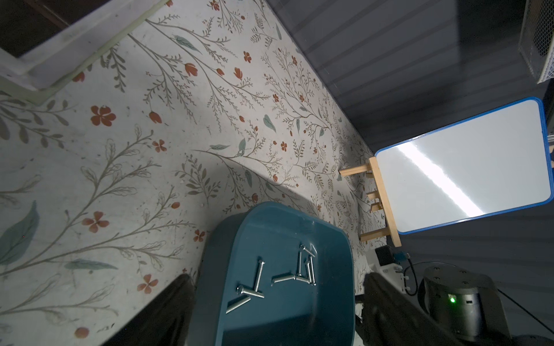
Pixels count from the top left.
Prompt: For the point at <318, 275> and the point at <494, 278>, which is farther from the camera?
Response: point at <494, 278>

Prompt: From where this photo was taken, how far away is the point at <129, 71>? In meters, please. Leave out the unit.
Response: 0.174

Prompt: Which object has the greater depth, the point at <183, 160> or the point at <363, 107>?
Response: point at <363, 107>

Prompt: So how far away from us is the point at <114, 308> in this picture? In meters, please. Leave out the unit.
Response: 0.143

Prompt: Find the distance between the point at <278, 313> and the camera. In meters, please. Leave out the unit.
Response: 0.255

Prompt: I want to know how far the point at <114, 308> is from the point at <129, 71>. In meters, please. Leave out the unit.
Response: 0.182

